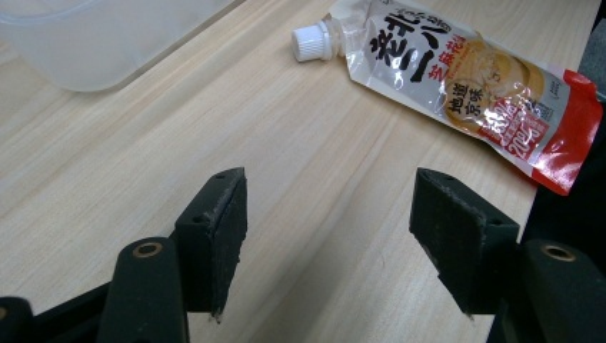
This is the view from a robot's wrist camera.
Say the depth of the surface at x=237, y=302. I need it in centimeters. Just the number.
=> 12.6
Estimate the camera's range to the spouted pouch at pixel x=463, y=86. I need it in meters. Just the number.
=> 0.167
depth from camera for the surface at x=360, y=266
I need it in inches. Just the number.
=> 5.4
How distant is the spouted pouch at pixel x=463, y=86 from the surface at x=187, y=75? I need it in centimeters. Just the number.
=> 15.0
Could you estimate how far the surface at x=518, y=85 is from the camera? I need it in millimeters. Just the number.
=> 167
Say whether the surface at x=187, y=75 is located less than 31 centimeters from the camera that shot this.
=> yes
